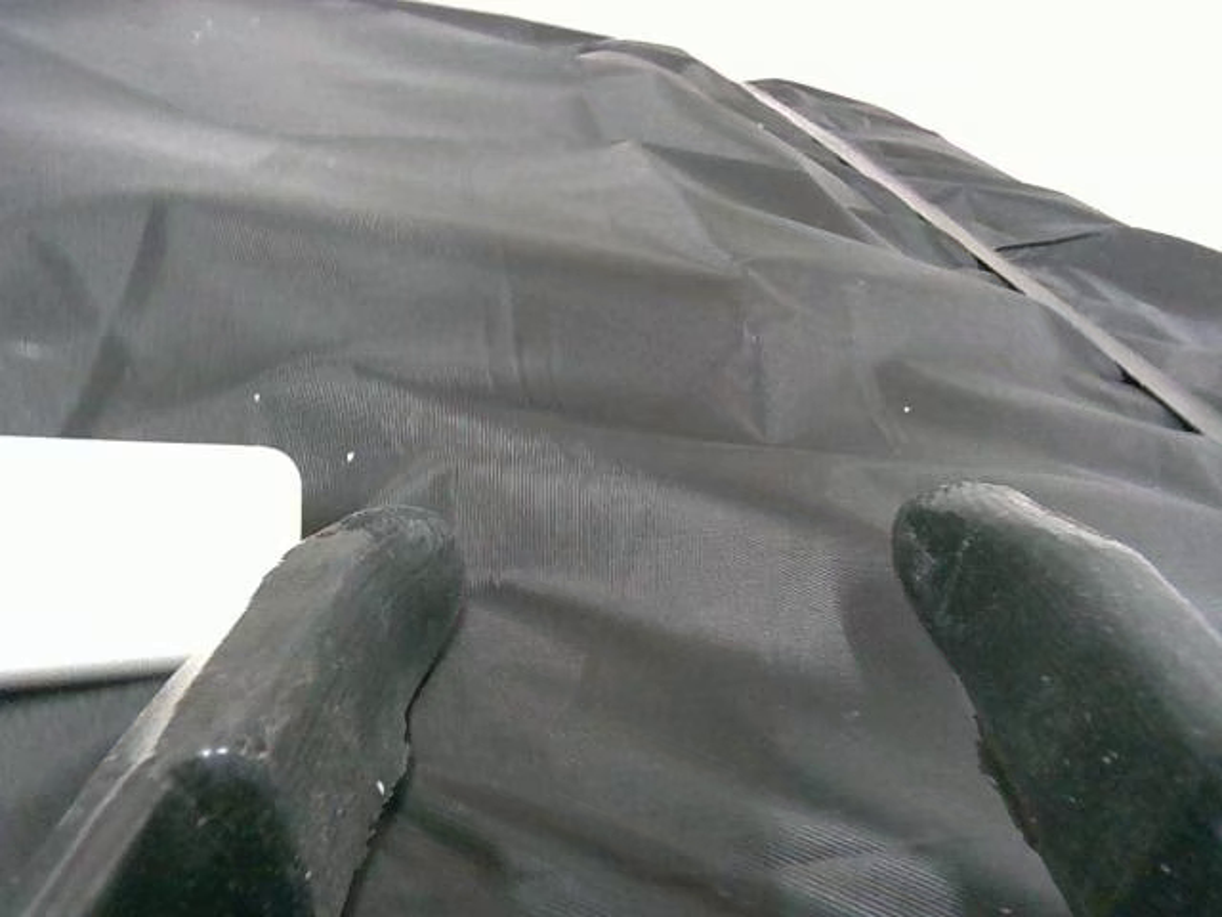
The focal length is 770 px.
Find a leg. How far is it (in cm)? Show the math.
Pixel: (134, 553)
Edge pixels: (150, 444), (150, 675)
Apparent size = 675 − 444 = 231 px
True size ≈ 2.9 cm
Distance from the camera = focal length × true size ÷ apparent size = 770 × 2.9 ÷ 231 = 9.7 cm
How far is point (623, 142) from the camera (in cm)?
25.8
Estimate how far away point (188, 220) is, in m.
0.14
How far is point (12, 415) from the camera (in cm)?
11.5
